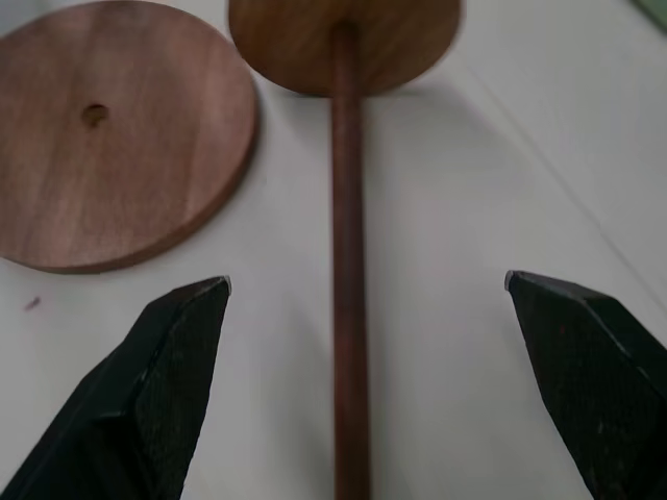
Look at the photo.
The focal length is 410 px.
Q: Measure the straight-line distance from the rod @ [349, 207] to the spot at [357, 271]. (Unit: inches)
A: About 0.9 in
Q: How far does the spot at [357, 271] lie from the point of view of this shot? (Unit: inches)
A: About 5.3 in
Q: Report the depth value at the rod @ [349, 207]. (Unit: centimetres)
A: About 14.3 cm
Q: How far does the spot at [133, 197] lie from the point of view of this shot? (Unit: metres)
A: About 0.172 m
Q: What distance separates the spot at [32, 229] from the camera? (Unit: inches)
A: About 6.5 in
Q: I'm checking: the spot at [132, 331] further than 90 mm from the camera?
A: No
